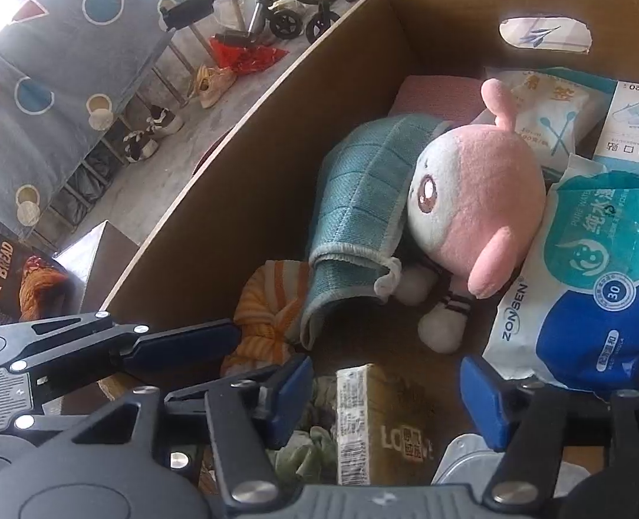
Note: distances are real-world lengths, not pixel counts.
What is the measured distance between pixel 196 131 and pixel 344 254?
200.2cm

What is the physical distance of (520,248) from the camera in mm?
231

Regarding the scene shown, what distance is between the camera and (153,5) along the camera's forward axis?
202.0cm

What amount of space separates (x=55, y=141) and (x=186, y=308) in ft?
7.455

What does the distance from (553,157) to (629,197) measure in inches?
3.08

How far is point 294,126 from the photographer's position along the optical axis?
0.338m

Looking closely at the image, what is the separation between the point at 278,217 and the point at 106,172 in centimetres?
235.4

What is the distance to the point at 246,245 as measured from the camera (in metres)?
0.317

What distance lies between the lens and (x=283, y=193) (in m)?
0.337

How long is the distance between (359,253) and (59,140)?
2.347 meters

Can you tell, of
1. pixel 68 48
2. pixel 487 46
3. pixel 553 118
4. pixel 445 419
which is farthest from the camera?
pixel 68 48

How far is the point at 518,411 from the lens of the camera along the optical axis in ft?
0.272

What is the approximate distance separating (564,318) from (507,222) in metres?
0.064

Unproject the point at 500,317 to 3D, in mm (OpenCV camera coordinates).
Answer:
(97, 32, 224)

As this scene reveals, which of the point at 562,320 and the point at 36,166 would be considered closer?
the point at 562,320

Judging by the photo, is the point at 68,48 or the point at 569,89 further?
the point at 68,48

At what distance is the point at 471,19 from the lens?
0.356m

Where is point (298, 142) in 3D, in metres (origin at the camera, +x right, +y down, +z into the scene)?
(-0.018, -0.092, 0.342)

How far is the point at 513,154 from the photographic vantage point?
0.244m

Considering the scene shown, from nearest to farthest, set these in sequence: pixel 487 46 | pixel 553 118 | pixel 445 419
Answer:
pixel 445 419 < pixel 553 118 < pixel 487 46

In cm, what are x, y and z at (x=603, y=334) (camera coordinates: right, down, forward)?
(13.7, 3.7, 18.3)

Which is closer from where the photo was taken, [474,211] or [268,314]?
[474,211]

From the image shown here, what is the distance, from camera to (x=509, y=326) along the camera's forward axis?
21.7 cm
